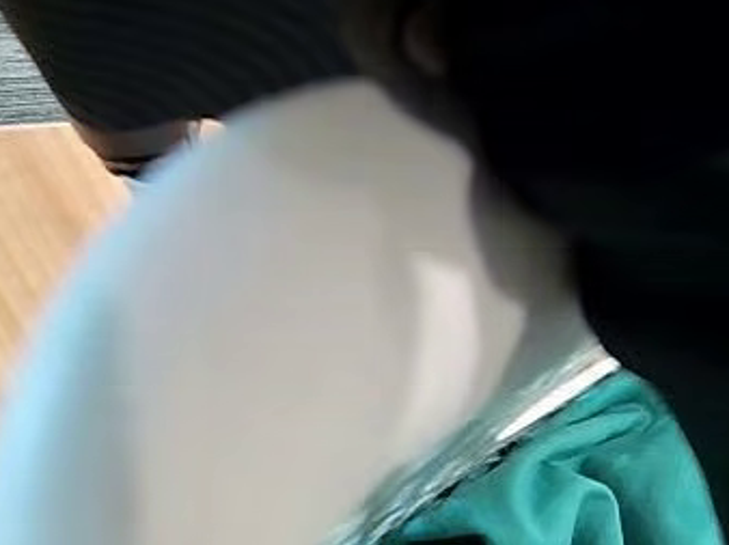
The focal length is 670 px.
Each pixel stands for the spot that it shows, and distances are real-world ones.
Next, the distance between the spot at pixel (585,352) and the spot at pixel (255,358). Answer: 0.039 meters
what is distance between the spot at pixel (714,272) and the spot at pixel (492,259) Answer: 0.019 meters
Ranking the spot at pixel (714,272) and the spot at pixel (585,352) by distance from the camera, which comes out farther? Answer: the spot at pixel (585,352)
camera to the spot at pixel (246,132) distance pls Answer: 0.065 meters
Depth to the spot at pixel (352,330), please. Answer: 0.065 meters
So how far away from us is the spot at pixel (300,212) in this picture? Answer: 0.064 meters
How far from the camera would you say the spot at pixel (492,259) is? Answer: 0.066 meters
